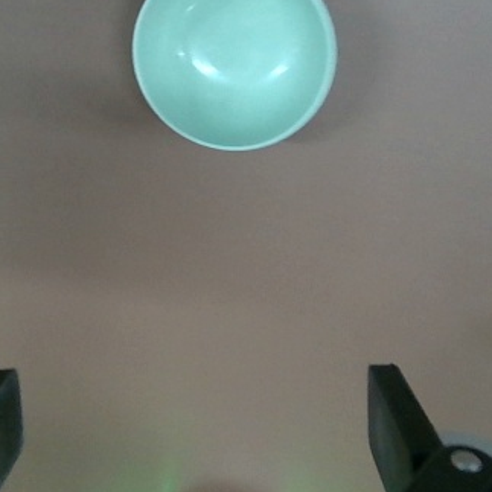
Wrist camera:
In the left-right direction, the green bowl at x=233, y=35 is displaced from the claw by 12 millimeters to the right.
The forward offset of the green bowl from the gripper's fingertips along the approach axis is 277 millimeters.
